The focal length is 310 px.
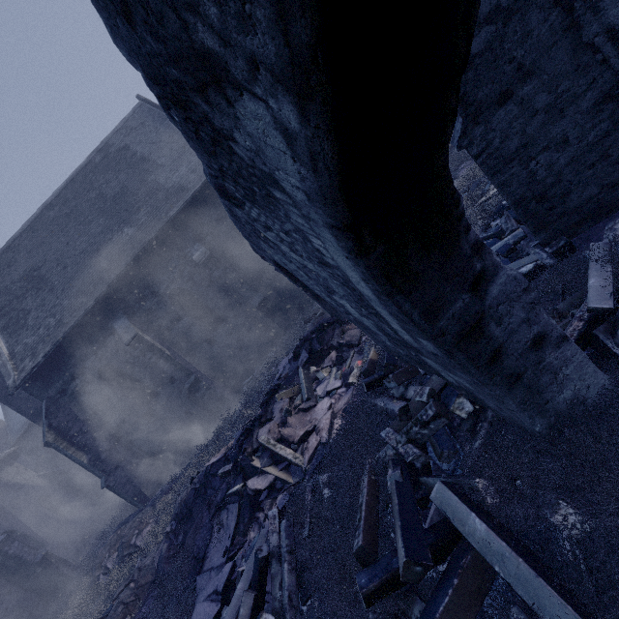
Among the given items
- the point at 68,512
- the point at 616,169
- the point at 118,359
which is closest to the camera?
the point at 616,169

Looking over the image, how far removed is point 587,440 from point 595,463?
0.57 ft

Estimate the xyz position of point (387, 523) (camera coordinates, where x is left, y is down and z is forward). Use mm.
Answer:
(-898, 2471, 3570)

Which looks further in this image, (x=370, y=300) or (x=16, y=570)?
(x=16, y=570)

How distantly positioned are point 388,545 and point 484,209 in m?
6.78

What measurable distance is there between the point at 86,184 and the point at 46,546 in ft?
63.0

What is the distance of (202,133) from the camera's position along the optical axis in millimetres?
2004

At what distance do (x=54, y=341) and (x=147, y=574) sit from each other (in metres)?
9.34

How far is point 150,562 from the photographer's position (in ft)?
25.5

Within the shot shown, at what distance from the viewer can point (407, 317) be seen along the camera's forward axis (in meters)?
2.43

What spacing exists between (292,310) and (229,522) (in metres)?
9.62

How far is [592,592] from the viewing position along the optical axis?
6.66 feet

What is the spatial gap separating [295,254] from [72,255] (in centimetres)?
1474

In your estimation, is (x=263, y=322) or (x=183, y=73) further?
(x=263, y=322)

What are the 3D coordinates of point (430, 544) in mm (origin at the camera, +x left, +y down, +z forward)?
(-1148, 2219, 2928)

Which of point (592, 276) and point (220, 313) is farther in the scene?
point (220, 313)

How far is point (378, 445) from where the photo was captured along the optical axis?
4.54 metres

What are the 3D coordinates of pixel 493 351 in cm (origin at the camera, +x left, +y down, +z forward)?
(-149, 34, 250)

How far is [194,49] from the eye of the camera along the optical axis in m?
1.08

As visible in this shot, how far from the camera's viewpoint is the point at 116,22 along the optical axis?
1.40 m

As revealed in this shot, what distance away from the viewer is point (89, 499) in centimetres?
2041

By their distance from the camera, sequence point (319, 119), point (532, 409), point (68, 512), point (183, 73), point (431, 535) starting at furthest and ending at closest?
point (68, 512) → point (431, 535) → point (532, 409) → point (183, 73) → point (319, 119)

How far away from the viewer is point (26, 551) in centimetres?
1433
